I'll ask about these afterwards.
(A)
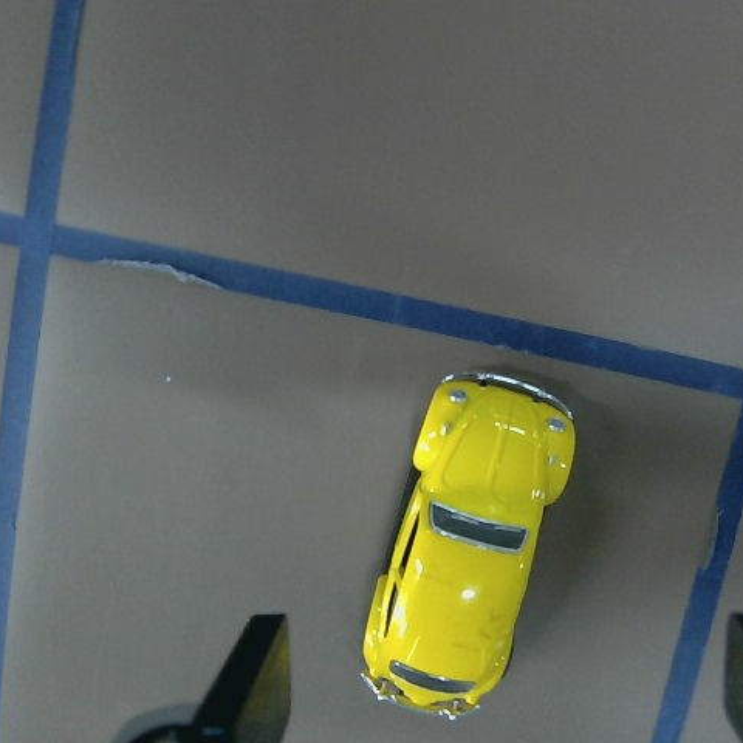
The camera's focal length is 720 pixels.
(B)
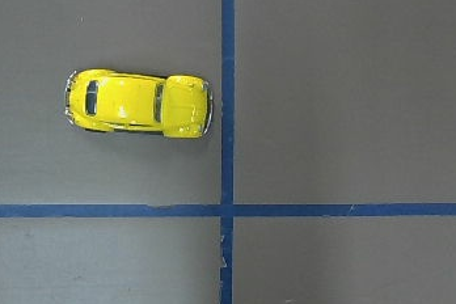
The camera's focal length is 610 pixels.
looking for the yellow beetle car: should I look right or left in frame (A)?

right

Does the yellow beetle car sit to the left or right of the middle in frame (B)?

left

